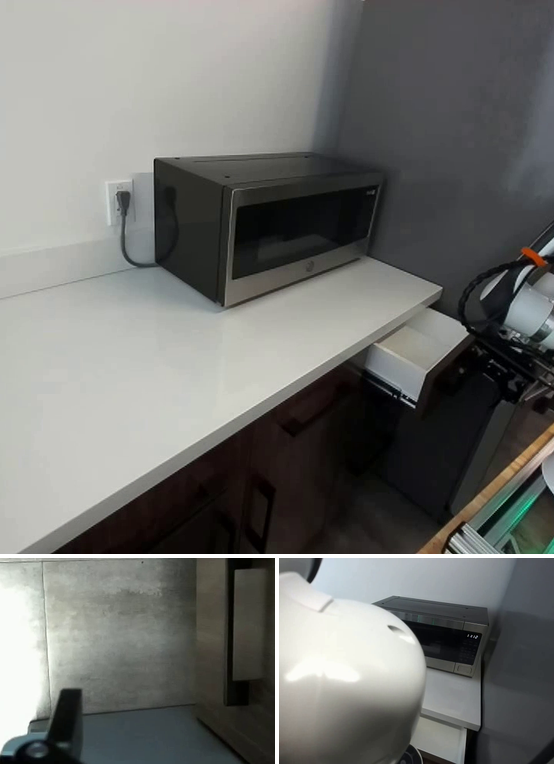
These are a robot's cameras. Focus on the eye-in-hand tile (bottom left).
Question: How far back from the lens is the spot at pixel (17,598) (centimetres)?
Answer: 84.1 centimetres

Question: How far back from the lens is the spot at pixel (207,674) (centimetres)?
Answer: 79.9 centimetres

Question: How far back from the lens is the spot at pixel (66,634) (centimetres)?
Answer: 87.6 centimetres

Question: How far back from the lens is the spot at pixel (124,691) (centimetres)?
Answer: 92.6 centimetres

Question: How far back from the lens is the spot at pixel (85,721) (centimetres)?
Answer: 87.4 centimetres

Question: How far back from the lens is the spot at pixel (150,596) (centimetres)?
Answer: 90.0 centimetres

